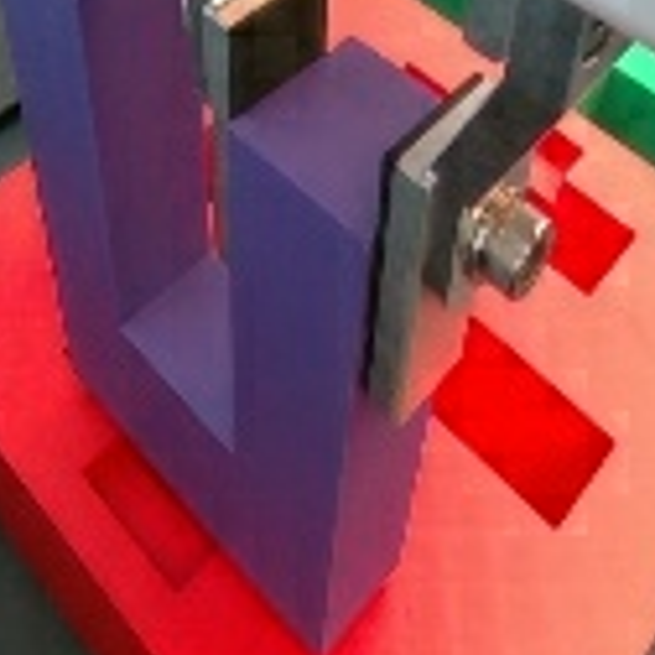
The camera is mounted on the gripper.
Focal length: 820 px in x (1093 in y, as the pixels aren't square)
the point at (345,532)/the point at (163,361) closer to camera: the point at (345,532)
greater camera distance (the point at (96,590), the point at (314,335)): the point at (96,590)
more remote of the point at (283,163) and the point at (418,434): the point at (418,434)
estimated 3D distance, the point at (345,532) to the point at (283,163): 64 millimeters
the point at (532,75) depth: 111 millimeters
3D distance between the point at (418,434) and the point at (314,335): 45 millimeters
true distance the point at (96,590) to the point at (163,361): 53 millimeters
